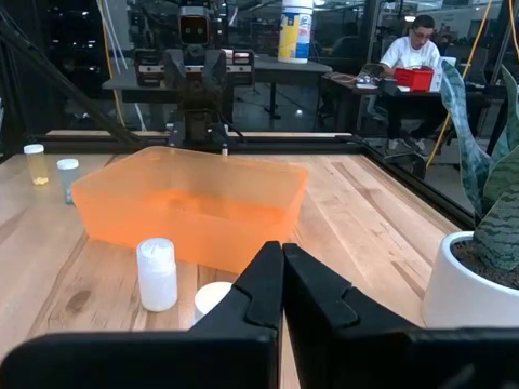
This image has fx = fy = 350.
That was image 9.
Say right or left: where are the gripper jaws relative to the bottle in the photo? right
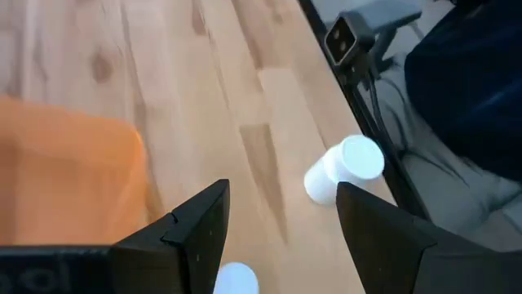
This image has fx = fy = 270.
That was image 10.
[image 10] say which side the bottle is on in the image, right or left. right
